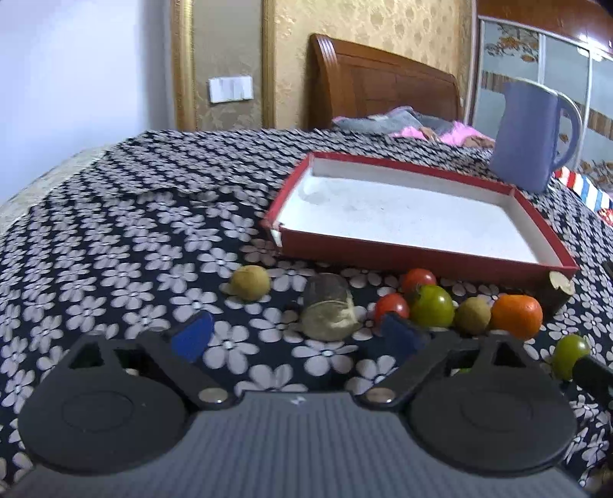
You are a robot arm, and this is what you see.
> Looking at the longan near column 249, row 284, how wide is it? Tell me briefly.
I'd put it at 29 mm.
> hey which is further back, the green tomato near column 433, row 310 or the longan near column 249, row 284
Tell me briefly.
The longan, by depth.
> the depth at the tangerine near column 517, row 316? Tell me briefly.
149 mm, roughly.
